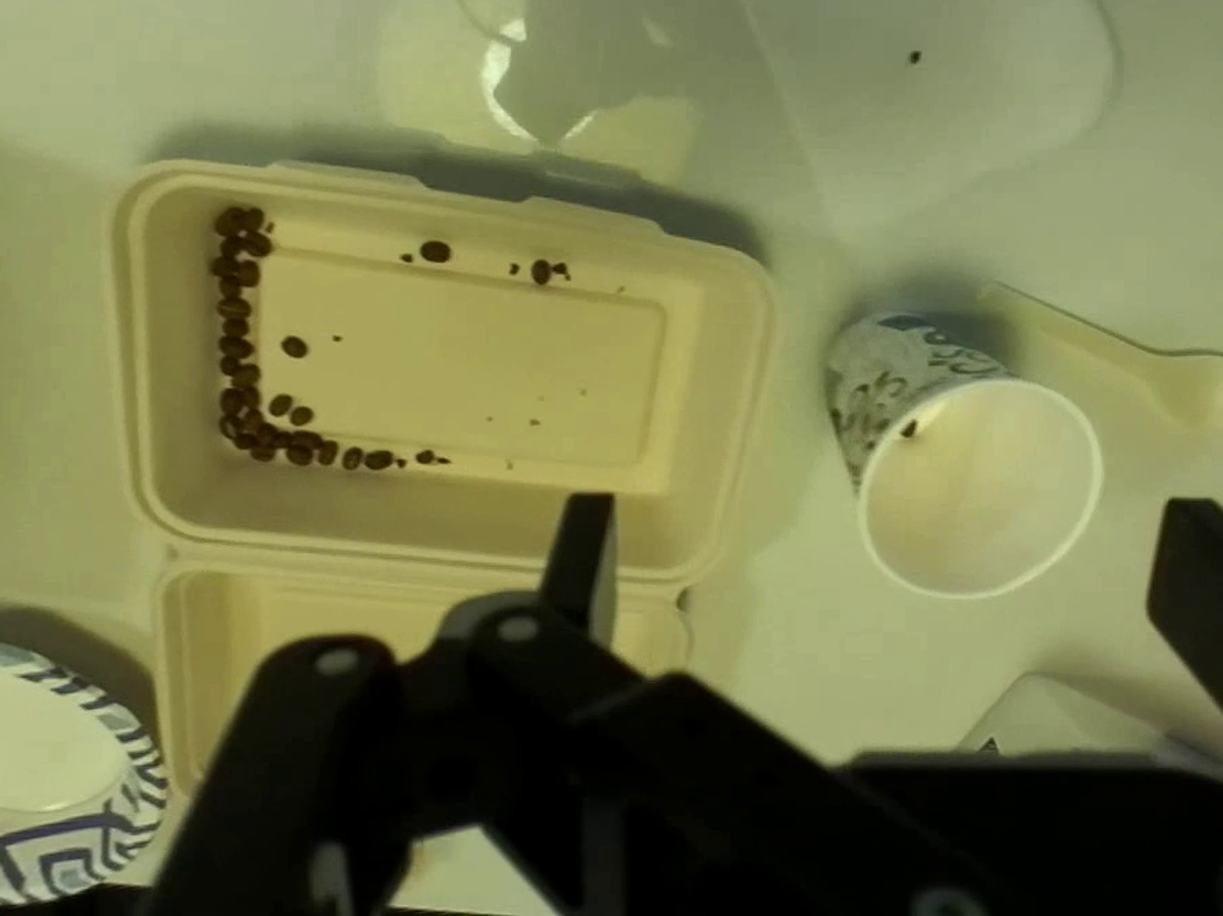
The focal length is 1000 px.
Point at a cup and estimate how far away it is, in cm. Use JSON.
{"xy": [975, 492], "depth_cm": 41.3}
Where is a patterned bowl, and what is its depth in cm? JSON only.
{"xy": [3, 767], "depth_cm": 47.8}
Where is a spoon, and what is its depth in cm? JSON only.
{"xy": [1167, 377], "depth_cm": 46.6}
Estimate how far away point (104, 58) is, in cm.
36.2
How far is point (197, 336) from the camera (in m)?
0.393
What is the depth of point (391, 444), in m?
0.434
